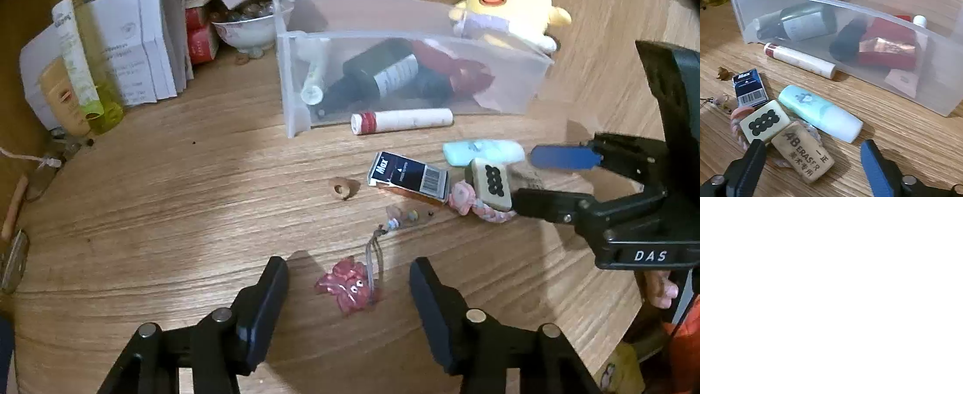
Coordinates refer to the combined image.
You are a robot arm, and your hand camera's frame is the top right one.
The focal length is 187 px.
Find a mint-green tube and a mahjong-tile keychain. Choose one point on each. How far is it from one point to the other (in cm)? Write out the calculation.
Mint-green tube: pixel (821, 112), depth ≈ 13.9 cm
Mahjong-tile keychain: pixel (764, 121), depth ≈ 13.1 cm
Offset across the image ≈ 4.2 cm
Depth offset = 13.9 − 13.1 = 0.8 cm
Distance = √(offset across the image² + depth offset²) = √(4.2² + 0.8²) = 4.3 cm
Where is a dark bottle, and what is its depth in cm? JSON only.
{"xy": [803, 22], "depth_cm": 15.9}
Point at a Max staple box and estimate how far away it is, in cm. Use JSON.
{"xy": [750, 87], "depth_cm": 16.8}
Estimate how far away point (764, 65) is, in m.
0.20
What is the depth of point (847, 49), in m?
0.16
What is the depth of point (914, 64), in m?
0.13
